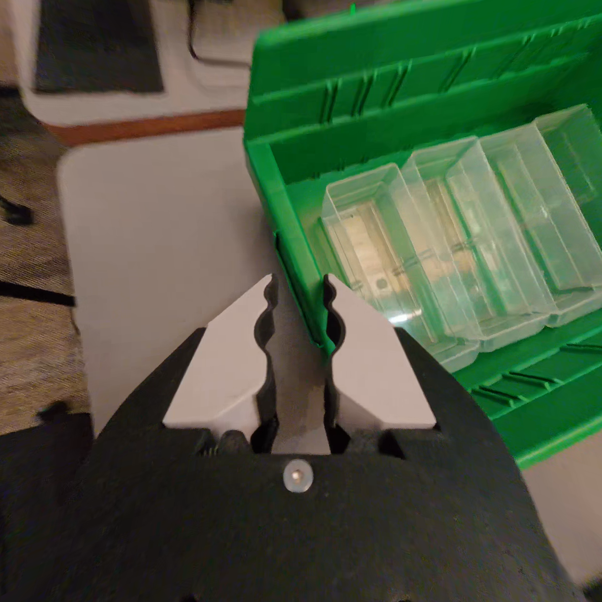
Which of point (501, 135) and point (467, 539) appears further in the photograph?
point (501, 135)

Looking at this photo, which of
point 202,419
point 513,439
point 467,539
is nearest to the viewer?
point 467,539

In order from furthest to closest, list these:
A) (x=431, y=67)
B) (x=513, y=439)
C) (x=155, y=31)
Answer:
(x=155, y=31), (x=431, y=67), (x=513, y=439)

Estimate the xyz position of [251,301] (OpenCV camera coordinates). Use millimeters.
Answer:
(-21, 0, 107)

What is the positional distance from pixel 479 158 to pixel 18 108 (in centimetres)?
141.1

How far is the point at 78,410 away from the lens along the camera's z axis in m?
0.78

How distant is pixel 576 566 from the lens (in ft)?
0.64

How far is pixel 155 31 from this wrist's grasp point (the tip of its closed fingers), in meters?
0.26

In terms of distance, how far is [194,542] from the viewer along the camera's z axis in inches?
1.62

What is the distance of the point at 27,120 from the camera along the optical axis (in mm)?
867

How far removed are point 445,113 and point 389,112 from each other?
0.06 metres

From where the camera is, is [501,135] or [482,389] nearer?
[482,389]

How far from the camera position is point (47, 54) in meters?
0.20

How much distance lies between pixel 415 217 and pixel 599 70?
182 mm

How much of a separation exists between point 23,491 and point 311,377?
0.745 ft

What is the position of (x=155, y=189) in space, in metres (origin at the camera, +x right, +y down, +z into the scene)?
(-0.117, -0.090, 0.203)

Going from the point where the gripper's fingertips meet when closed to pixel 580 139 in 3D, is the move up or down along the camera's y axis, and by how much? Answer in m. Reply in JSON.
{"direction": "up", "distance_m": 0.118}

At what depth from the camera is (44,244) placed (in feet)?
2.70

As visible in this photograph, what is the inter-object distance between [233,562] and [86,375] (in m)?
0.20

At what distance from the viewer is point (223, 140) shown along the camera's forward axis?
215mm

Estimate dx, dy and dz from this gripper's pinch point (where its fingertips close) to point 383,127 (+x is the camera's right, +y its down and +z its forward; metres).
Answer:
(0.059, -0.109, 0.028)

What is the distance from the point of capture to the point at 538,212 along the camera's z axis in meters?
0.21

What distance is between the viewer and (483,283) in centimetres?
20.7

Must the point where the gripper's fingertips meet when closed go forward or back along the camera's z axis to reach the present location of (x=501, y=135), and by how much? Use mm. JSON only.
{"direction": "forward", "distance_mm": 42}

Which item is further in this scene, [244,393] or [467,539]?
[244,393]

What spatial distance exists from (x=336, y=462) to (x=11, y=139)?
1.40 meters

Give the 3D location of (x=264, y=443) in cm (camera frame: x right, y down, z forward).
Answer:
(-2.7, 10.4, 18.4)
